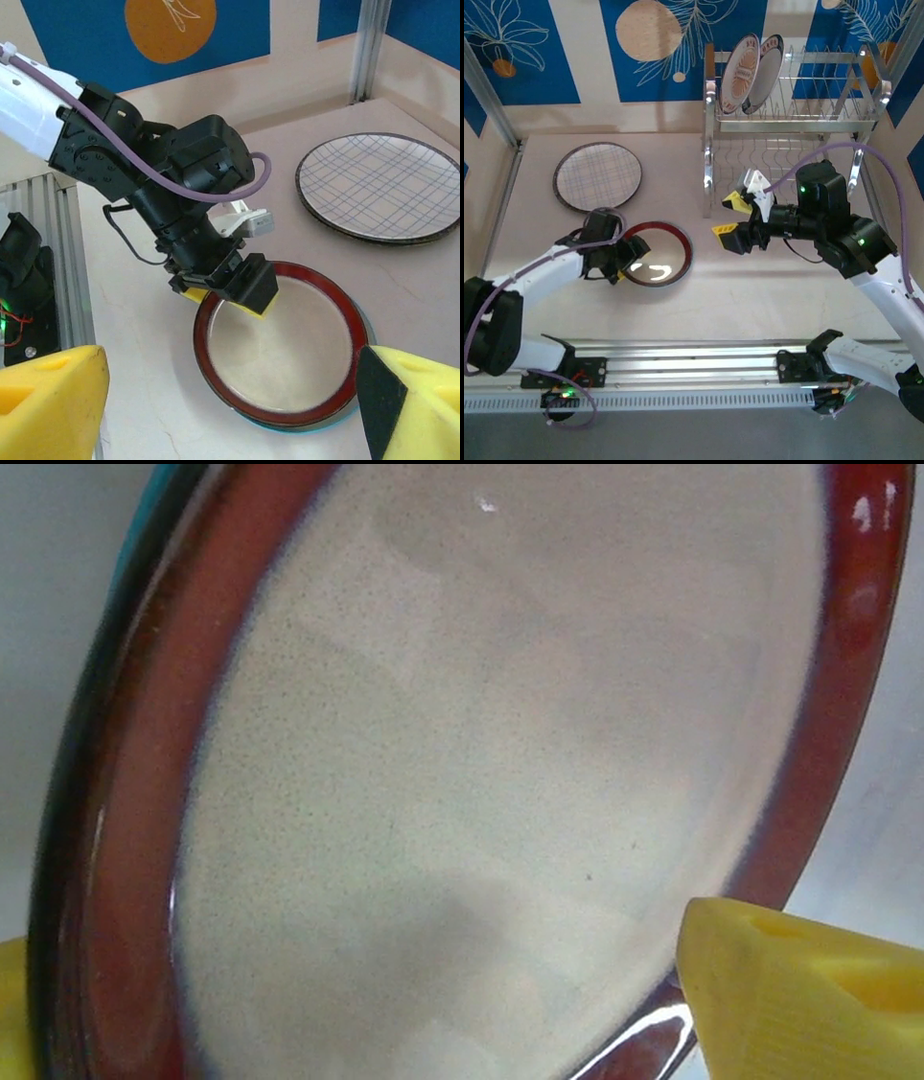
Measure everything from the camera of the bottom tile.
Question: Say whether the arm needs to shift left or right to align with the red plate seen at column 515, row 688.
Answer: right

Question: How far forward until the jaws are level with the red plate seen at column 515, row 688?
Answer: 5.3 centimeters

